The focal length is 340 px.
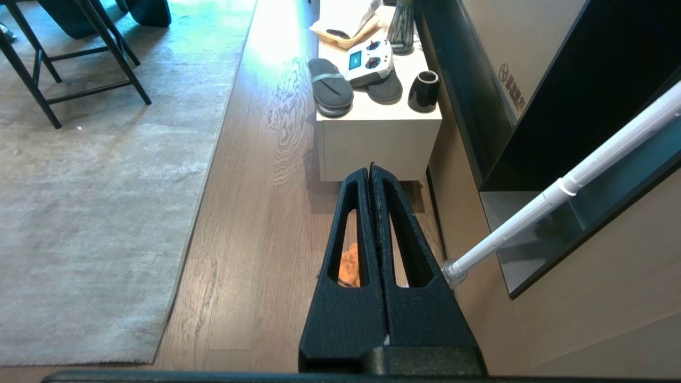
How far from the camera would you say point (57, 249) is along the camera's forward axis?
119.7 centimetres

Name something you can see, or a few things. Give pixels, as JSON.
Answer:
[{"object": "cloth", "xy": [349, 265]}]

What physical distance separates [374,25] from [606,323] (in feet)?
3.908

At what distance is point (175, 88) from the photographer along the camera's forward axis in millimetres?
1741

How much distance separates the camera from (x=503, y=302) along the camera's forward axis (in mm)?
796

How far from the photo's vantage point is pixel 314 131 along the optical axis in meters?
1.587

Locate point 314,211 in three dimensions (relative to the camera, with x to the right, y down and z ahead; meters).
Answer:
(-0.097, 0.084, 1.310)

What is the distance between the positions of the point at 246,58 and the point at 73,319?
1.464m

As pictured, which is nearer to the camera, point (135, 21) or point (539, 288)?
point (539, 288)

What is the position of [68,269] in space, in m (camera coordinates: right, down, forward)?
(-0.926, 0.275, 1.150)

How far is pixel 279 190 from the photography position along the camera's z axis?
1.369 metres

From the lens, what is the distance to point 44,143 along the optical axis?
1504 millimetres

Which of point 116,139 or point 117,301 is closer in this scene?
point 117,301

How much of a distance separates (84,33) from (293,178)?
1.654 metres

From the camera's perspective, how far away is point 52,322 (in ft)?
3.428

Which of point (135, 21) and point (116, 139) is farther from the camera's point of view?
point (135, 21)

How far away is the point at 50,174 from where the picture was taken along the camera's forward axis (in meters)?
1.397

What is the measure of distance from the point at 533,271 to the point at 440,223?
0.505 metres
